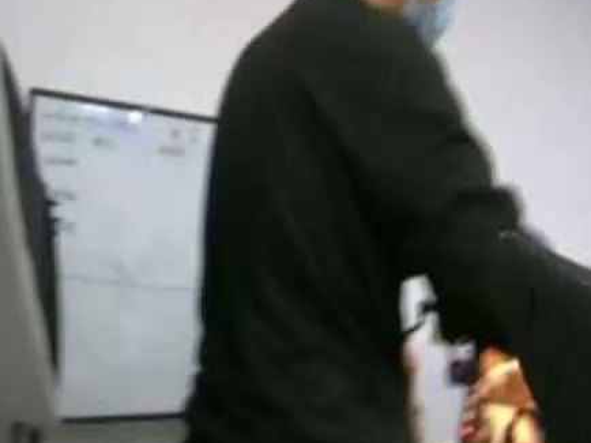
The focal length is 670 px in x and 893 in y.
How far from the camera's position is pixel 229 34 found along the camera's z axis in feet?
9.210

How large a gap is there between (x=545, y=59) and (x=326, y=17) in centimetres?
300.3

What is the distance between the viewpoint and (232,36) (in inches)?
110.75

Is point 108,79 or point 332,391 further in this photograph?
point 108,79

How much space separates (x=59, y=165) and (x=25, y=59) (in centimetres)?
34.6

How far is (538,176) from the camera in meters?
3.622

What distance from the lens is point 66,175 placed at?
2.294 m

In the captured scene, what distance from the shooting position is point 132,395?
2367 millimetres

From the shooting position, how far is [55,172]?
7.472 feet

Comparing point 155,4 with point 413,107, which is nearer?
point 413,107

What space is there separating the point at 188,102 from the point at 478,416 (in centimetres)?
148.2

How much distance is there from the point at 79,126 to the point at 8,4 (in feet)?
1.443

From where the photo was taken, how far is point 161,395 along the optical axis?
95.62 inches

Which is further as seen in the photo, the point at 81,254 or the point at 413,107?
the point at 81,254

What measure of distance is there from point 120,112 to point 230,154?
5.046 feet

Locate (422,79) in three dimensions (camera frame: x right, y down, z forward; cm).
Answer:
(16.8, -14.5, 95.9)

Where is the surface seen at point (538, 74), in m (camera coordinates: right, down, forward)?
(1.217, -0.562, 3.677)

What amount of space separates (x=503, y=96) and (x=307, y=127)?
2791 mm

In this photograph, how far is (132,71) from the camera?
2561 millimetres

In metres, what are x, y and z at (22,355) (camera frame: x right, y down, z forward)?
(-0.595, 0.217, 1.361)

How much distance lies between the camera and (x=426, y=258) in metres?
0.945
